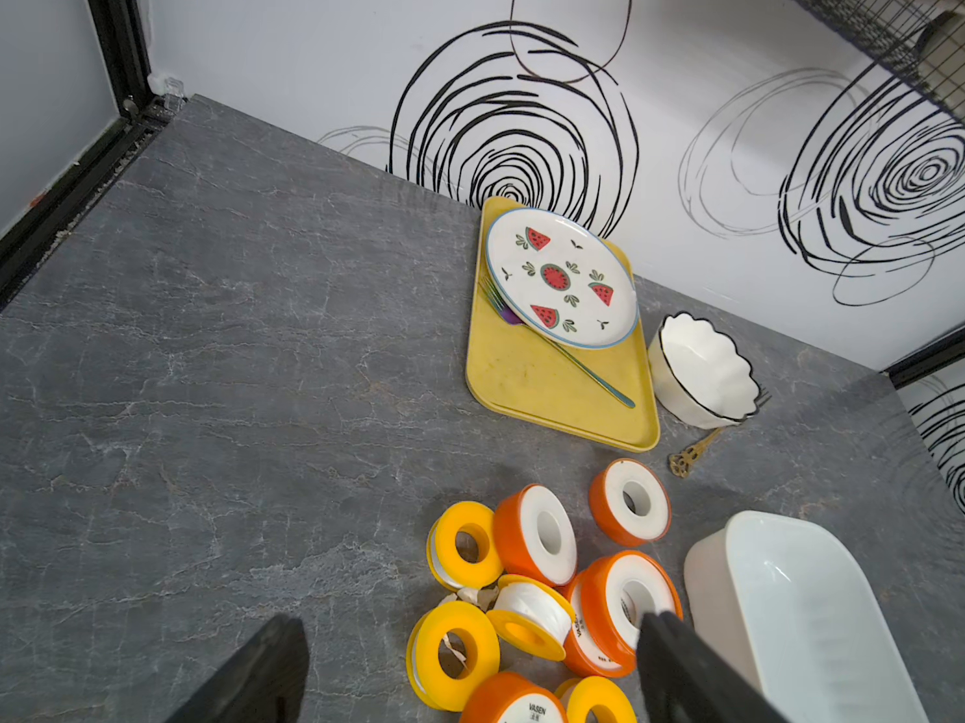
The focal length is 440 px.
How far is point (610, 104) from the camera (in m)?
0.494
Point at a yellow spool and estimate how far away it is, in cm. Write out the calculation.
Position in the image: (468, 516)
Opposite edges: (426, 552), (492, 541)
Span in the image = √((492 - 426)² + (552 - 541)²) = 67 px
Actual span ≈ 5.3 cm
Distance = focal length × actual span / span in the image = 440 × 5.3 / 67 = 34.8 cm
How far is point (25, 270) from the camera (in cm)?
34.0
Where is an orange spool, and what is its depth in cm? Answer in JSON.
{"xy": [511, 706], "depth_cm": 25.8}
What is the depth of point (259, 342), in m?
0.365
